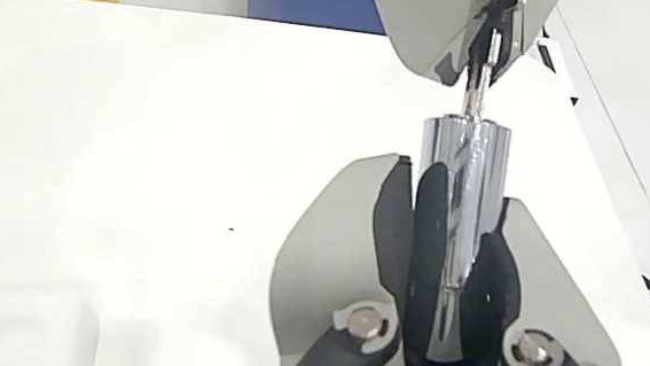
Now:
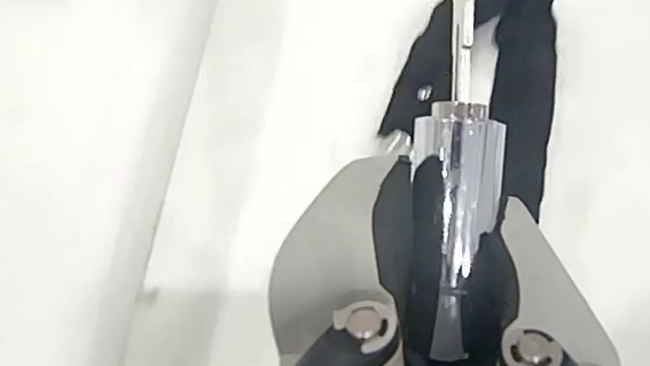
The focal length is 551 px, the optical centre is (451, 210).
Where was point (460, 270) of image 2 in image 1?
moved
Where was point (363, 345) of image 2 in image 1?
on the gripper
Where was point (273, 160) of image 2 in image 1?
out of view
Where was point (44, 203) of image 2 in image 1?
out of view
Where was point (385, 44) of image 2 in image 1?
out of view
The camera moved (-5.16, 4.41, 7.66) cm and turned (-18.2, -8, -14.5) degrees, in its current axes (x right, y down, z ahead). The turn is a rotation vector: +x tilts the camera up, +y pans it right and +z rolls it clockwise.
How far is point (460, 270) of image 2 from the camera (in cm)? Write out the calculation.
Match in image 1: it moved, so can't triangulate
Depth ≈ 10.8 cm
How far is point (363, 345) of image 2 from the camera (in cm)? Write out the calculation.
Match in image 1: it moves with the camera, so can't triangulate
Depth ≈ 8.3 cm
